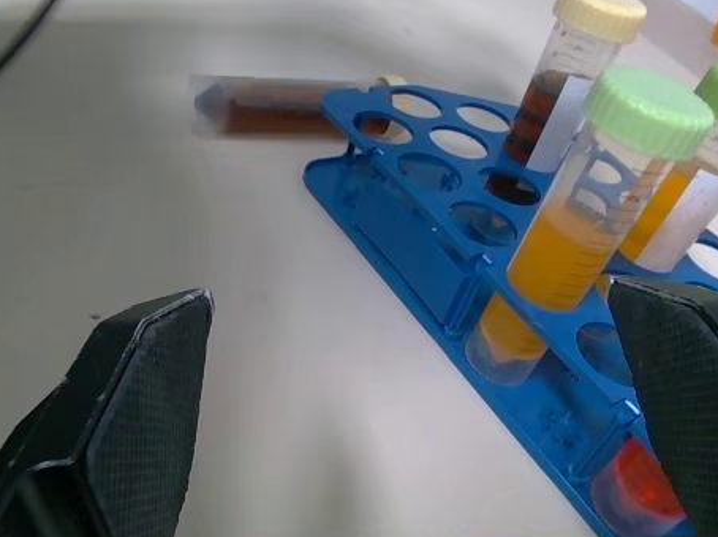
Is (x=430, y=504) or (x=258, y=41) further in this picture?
(x=258, y=41)

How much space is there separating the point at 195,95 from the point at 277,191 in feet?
0.28

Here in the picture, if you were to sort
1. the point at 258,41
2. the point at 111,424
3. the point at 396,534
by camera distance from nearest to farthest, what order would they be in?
the point at 111,424 < the point at 396,534 < the point at 258,41

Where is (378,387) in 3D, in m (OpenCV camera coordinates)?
(0.007, 0.043, 0.221)

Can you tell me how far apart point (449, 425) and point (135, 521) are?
16.1 cm

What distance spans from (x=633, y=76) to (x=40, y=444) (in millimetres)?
176

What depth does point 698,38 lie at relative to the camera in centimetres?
71.0

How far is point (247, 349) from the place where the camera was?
0.22 meters

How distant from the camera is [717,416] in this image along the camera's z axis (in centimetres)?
7.2

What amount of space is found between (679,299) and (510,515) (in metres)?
0.14

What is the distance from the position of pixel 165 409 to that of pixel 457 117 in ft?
0.82

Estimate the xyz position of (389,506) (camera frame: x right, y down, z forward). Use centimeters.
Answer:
(1.0, 7.2, 18.6)

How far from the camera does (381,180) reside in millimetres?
257

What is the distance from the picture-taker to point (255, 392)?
0.670 feet

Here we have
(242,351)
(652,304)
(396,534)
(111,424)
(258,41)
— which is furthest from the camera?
(258,41)

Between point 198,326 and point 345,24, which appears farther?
point 345,24

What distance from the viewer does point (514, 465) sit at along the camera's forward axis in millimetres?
211

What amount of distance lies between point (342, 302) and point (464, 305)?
48mm

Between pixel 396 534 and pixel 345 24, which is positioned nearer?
pixel 396 534

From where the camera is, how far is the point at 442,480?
198 mm

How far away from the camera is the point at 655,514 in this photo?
191mm

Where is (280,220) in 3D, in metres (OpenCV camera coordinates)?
(-0.034, -0.021, 0.278)

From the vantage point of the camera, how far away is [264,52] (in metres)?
0.39
